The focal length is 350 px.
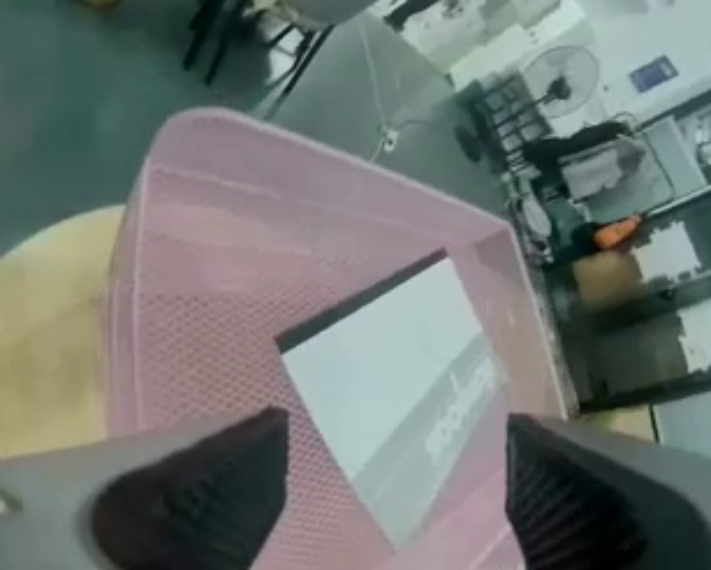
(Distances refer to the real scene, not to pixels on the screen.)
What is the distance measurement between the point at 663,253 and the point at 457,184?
2086mm

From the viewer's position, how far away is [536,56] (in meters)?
2.963

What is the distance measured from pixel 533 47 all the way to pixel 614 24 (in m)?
1.031

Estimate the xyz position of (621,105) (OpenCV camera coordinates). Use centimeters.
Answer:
(262.7, -173.9, 256.3)

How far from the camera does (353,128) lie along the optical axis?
1.962 metres

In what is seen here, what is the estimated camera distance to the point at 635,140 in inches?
94.83

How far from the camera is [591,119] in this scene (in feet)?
9.220

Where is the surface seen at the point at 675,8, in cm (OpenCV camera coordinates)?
(324.9, -278.7, 199.0)

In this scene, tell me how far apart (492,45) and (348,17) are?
10.400 feet

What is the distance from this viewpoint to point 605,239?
258.3cm

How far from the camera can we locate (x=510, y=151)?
3490 mm

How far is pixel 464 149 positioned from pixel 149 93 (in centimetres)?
274.0

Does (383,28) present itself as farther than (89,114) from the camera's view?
Yes

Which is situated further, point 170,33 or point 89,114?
point 170,33

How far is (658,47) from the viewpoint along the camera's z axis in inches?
86.70

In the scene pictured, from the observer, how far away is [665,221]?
8.067ft

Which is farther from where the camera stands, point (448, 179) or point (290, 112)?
point (448, 179)
